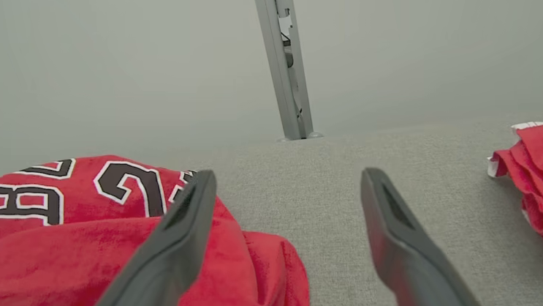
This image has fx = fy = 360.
- how much deeper in the frame is the surface at (x=182, y=29) than the surface at (x=202, y=298)
- about 50.5 centimetres
- So how far is the surface at (x=504, y=60) from the surface at (x=182, y=29)?
- about 62.0 centimetres
- How far is the surface at (x=202, y=298) from the surface at (x=53, y=110)?
- about 78.2 centimetres
- Is the surface at (x=443, y=62) or is the surface at (x=53, y=110) the farther one from the camera?
- the surface at (x=53, y=110)
